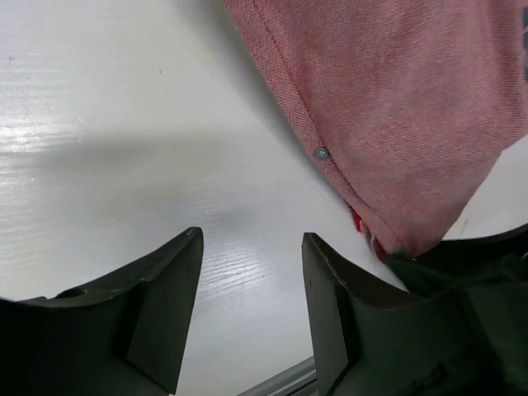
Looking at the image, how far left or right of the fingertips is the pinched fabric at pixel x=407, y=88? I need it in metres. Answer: Right 0.095 metres
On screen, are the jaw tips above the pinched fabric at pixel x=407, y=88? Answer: No
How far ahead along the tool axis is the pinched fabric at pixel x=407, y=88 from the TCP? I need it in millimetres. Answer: Around 101 millimetres
